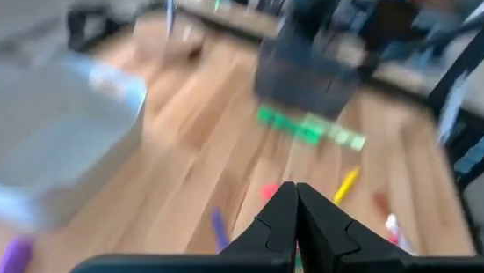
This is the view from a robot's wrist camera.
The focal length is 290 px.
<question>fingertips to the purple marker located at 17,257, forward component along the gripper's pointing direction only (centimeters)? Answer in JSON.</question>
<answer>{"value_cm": 11.7}</answer>
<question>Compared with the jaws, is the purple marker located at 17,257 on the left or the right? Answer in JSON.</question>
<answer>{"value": "left"}</answer>
